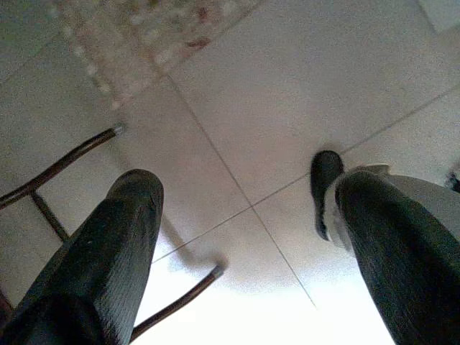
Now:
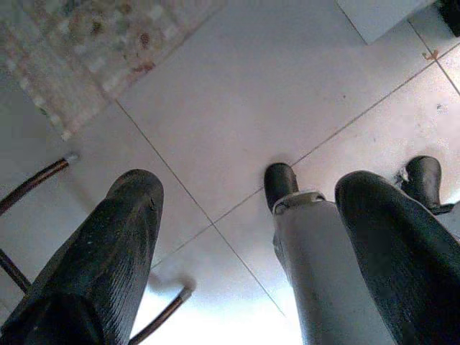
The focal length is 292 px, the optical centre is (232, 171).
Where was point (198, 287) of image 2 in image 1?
[230, 266]
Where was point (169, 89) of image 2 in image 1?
[222, 67]
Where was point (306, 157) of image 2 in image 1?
[355, 148]
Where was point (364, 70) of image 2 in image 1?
[429, 61]
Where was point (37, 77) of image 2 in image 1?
[91, 46]
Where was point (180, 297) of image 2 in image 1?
[211, 275]
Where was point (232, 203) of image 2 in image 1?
[274, 188]
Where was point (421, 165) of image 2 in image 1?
out of view
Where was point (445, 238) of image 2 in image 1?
on the gripper
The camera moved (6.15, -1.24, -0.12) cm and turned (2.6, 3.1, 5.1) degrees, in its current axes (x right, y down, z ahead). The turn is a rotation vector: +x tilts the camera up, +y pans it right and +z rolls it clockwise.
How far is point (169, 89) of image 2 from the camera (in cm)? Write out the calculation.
Same point in image 1: (222, 67)
Lens distortion: small
Corrected for the turn = (222, 67) rotated by (-2.6, -3.1, -5.1) degrees = (198, 83)
Shift in x = 198 - 169 = 29 px
Pixels from centre = 198 - 232 = -34 px
Depth = (focal length * move right - pixels from centre * move ahead) / shift = (292 * 6.15 - (-34) * (-0.12)) / 29 = (1795.8 - 4.08) / 29 = 1791.72 / 29 = 61.8 cm
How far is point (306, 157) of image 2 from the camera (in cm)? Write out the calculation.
Same point in image 1: (355, 148)
Lens distortion: small
Corrected for the turn = (355, 148) rotated by (-2.6, -3.1, -5.1) degrees = (335, 152)
Shift in x = 335 - 306 = 29 px
Pixels from centre = 335 - 232 = 103 px
Depth = (focal length * move right - pixels from centre * move ahead) / shift = (292 * 6.15 - 103 * (-0.12)) / 29 = (1795.8 - (-12.36)) / 29 = 1808.16 / 29 = 62.4 cm
